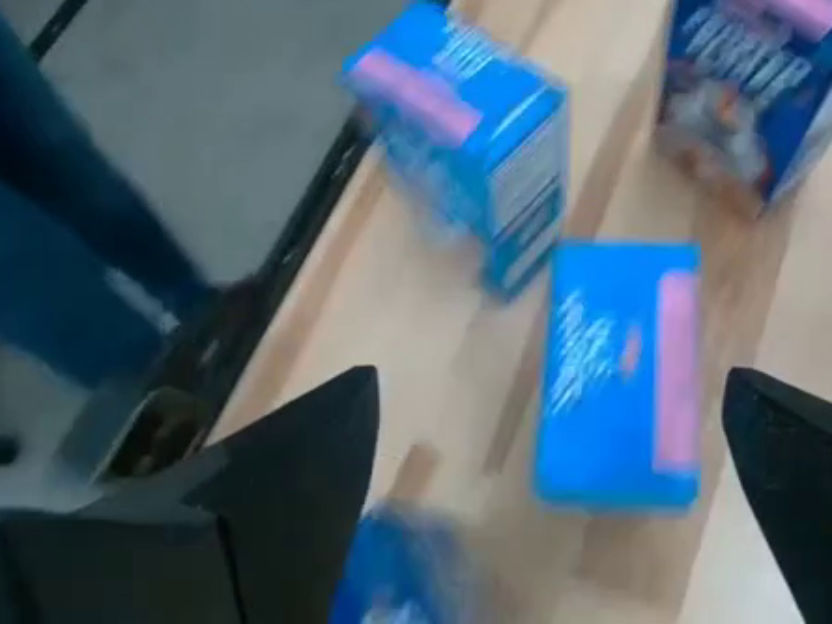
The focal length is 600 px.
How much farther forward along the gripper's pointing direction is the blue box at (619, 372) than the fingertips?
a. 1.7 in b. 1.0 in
a.
